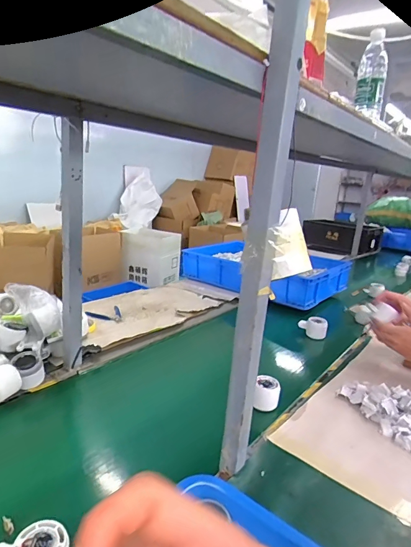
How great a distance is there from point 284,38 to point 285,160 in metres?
0.131

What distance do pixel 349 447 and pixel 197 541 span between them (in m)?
0.622

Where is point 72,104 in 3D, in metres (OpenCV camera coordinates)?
(-0.241, -0.307, 0.676)

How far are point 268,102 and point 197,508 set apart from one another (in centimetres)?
41.9

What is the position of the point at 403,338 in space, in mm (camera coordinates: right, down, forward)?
(471, 156, 887)

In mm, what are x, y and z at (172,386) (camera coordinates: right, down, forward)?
(-88, 306, 1005)

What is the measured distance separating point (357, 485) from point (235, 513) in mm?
216

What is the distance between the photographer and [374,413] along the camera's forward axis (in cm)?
74.4

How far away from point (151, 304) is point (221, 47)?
949 millimetres

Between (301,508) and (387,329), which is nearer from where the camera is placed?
(301,508)

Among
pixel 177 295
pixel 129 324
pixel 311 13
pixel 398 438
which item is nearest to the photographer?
pixel 311 13

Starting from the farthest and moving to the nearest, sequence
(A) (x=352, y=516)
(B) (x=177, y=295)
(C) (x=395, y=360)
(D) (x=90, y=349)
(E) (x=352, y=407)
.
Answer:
(B) (x=177, y=295)
(C) (x=395, y=360)
(D) (x=90, y=349)
(E) (x=352, y=407)
(A) (x=352, y=516)

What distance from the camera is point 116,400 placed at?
3.089 feet

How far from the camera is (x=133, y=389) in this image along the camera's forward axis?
3.182ft

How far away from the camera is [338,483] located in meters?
0.579

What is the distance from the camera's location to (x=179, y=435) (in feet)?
3.216

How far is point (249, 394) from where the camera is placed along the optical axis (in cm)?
53.2

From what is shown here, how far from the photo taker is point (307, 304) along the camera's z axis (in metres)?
1.326

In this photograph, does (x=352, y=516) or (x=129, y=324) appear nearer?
(x=352, y=516)

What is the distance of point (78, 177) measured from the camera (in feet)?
2.378

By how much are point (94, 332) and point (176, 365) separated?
243 mm

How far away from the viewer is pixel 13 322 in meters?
0.801

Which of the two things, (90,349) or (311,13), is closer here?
(311,13)
